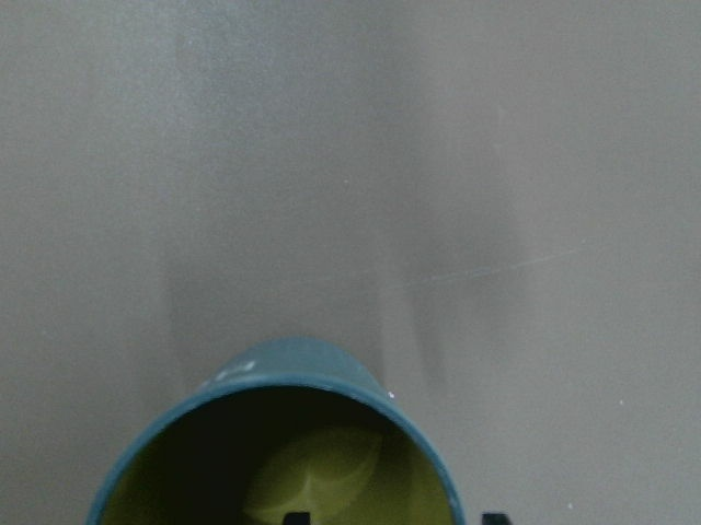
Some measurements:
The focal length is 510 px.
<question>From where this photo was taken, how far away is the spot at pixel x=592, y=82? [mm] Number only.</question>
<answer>218</answer>
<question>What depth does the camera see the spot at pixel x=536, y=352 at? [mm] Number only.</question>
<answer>213</answer>
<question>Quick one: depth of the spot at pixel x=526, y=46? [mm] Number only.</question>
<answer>216</answer>
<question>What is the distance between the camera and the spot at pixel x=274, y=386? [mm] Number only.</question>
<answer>202</answer>
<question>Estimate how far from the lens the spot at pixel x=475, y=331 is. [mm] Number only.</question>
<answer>211</answer>
